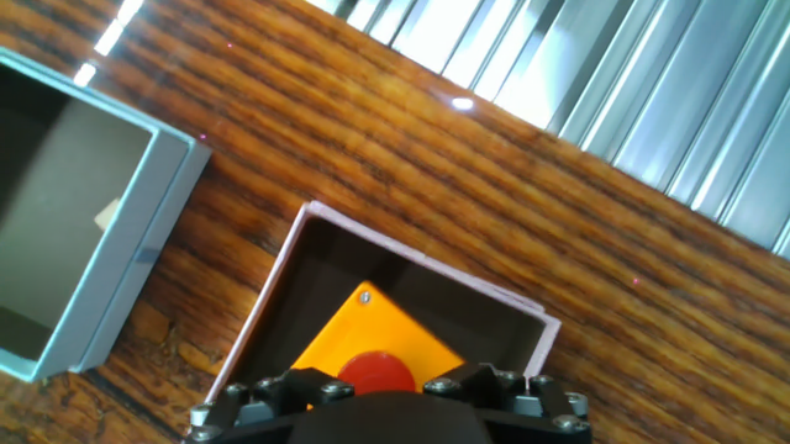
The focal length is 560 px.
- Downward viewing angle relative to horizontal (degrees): 86
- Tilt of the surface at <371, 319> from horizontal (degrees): 5
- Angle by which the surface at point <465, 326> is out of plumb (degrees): 87
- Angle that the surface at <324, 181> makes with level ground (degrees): 0
